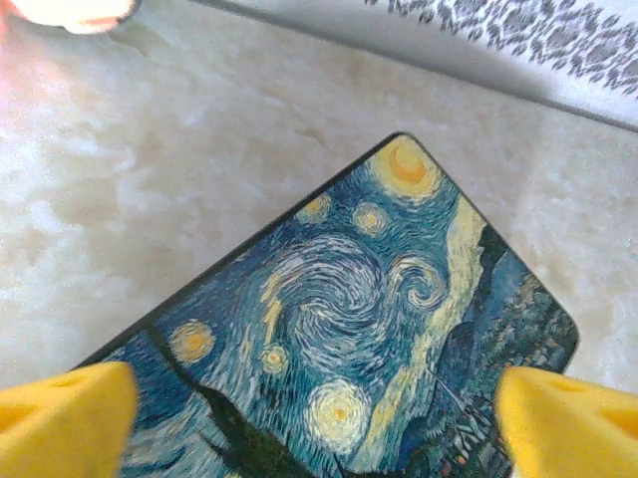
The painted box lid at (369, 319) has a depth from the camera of 20 cm.
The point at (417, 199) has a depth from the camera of 24 cm.
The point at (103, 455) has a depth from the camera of 8 cm.
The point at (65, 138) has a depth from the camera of 26 cm.
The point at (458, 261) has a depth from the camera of 23 cm.
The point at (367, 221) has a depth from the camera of 22 cm.
